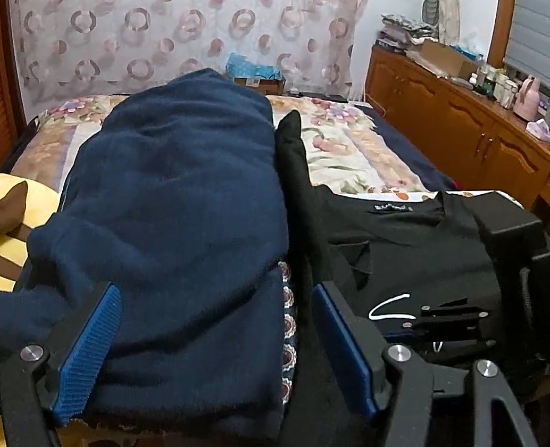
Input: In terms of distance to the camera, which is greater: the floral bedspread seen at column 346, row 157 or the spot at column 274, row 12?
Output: the spot at column 274, row 12
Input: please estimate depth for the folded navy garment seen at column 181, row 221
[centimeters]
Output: approximately 16.9 cm
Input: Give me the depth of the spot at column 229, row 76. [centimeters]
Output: approximately 173.3 cm
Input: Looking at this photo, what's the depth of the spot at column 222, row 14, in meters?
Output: approximately 1.577 m
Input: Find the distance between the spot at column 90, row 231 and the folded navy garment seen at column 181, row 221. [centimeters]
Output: approximately 4.9 cm
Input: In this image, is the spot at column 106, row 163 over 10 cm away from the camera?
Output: yep
